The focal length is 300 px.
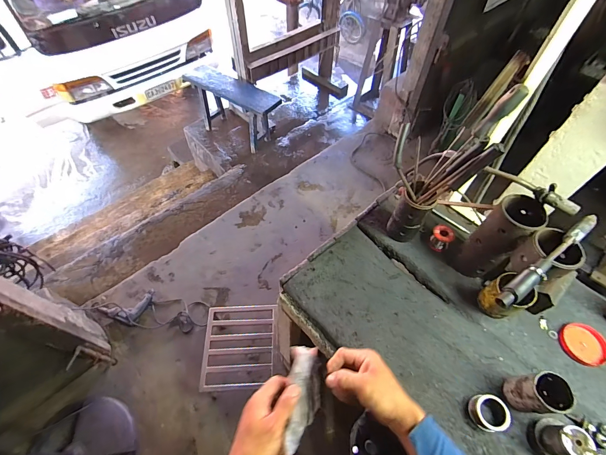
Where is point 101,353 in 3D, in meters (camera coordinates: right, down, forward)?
(-0.918, 0.575, 1.382)

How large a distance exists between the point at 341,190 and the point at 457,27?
1263 millimetres

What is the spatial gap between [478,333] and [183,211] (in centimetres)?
214.9

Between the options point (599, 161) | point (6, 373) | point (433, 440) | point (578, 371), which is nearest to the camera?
point (433, 440)

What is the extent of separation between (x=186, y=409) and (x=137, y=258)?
1.151 meters

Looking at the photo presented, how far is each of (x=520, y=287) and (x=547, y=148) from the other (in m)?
0.500

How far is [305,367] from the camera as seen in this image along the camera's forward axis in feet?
1.651

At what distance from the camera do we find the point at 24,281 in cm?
176.9

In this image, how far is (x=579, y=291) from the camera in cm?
76.9

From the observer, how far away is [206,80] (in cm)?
257.2

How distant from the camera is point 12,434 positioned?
129.9 centimetres

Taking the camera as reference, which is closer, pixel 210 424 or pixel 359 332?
pixel 359 332

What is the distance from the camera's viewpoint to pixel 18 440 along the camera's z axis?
132.1cm

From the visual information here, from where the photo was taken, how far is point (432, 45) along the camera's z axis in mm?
1941

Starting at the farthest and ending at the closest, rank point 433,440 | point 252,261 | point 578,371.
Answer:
point 252,261, point 578,371, point 433,440

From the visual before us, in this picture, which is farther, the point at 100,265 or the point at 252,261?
the point at 100,265

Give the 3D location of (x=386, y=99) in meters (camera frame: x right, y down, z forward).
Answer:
(0.692, -1.060, 2.504)

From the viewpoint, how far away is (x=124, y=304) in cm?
164.0

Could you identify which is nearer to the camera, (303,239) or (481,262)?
(481,262)

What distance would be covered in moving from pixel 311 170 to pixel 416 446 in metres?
1.989

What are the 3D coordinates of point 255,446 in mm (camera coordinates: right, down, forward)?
(-65, 300, 414)

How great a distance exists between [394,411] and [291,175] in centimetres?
183.3

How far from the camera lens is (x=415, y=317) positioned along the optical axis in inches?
29.19
